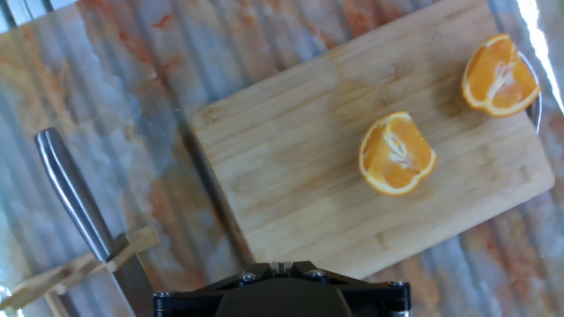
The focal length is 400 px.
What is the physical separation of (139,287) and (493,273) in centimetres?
39.1

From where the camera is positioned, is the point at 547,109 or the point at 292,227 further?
the point at 547,109

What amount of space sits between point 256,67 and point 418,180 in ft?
0.67

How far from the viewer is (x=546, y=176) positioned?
17.28 inches

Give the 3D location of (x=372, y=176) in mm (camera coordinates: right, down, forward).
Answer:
(84, 12, 386)

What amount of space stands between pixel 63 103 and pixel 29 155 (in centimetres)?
6.5

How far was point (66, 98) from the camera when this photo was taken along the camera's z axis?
415 mm

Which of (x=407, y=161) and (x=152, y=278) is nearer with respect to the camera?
(x=407, y=161)

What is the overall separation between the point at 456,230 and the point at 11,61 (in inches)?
19.73

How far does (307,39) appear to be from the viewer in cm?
42.8

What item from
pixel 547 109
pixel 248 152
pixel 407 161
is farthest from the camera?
pixel 547 109

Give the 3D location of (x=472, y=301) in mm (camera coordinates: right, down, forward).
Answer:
(216, 158, 461)

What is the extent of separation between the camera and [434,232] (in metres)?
0.43

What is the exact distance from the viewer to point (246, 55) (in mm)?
425

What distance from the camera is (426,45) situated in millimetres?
421

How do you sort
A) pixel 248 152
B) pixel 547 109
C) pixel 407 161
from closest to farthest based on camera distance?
pixel 407 161
pixel 248 152
pixel 547 109

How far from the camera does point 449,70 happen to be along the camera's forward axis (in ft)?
1.39

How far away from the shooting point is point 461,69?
42.4cm

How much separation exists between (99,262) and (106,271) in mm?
39

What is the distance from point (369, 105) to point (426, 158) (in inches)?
3.18

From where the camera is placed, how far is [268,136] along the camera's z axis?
41.5 centimetres

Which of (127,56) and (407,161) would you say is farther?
(127,56)

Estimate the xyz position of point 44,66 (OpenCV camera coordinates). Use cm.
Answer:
(-24.8, -10.1, 41.1)
